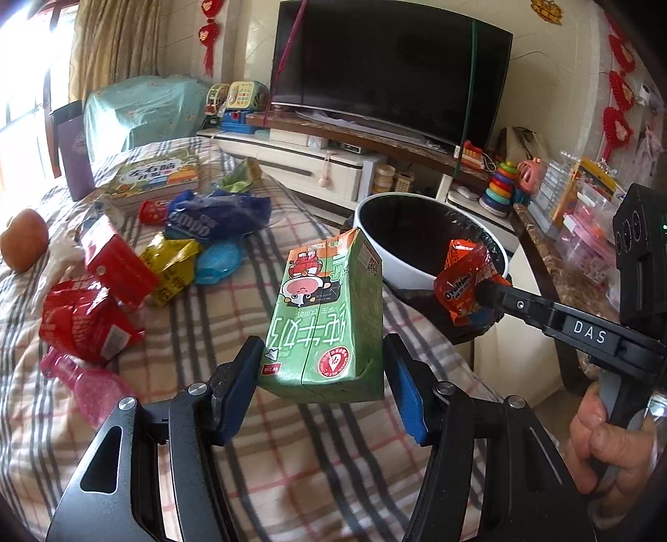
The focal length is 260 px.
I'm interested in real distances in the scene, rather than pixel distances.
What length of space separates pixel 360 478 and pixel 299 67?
5.277 feet

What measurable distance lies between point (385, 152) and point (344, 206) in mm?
339

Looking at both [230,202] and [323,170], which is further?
[323,170]

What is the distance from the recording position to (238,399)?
3.11 inches

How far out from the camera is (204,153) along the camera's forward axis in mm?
455

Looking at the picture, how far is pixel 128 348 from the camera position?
0.145 metres

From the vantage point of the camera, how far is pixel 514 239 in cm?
88.8

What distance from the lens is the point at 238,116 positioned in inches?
50.69

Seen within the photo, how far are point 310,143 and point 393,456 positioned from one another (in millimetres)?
1311

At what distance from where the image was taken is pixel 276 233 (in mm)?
272

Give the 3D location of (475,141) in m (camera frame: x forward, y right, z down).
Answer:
(0.903, 0.700, -0.603)

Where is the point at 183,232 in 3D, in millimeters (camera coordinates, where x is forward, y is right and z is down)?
(212, -127, -39)

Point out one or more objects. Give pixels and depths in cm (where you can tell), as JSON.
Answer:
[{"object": "apple", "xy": [23, 243]}, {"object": "red carton", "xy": [113, 258], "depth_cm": 11.8}, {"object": "marble shelf", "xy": [559, 270]}, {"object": "purple flask", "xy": [75, 154]}, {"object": "book", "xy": [154, 179], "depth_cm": 31.3}, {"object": "wrapper", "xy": [463, 285], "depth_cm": 16.2}]

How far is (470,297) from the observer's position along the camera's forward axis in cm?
16.4

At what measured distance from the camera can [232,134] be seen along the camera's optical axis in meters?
1.319

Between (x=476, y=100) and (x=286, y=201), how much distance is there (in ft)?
3.536

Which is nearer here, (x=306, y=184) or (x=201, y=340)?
(x=201, y=340)
